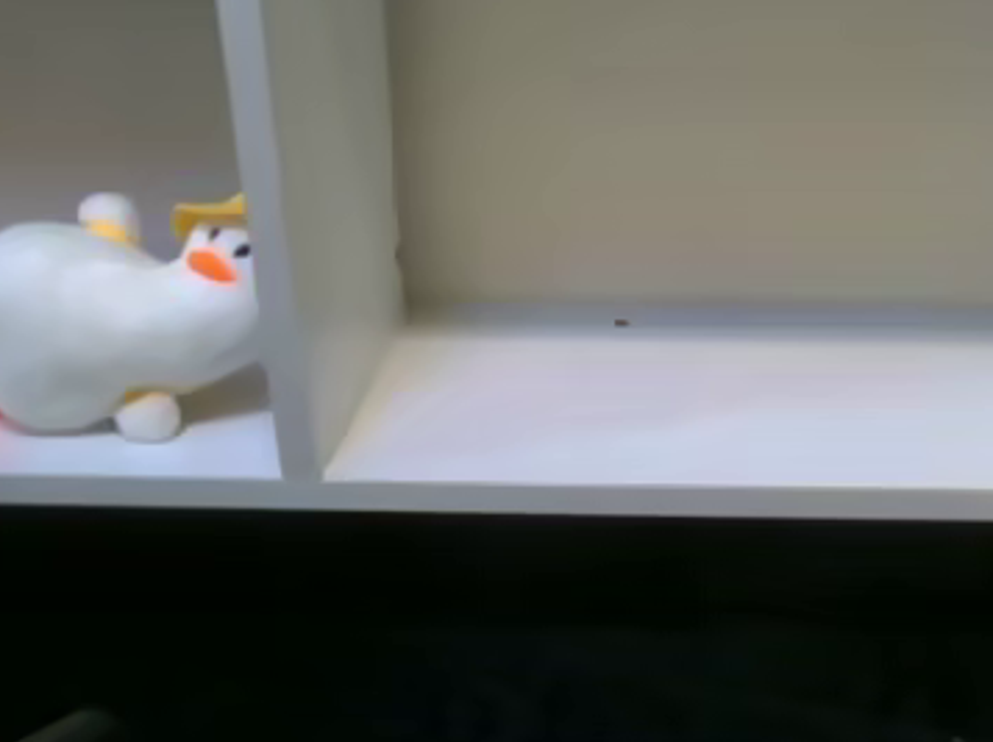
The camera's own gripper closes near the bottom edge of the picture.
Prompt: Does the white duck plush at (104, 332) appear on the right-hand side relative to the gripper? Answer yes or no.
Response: no

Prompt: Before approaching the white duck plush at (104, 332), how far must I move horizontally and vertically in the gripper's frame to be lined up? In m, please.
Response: left: 0.157, down: 0.032

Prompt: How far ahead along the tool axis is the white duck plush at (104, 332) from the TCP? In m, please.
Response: 0.208

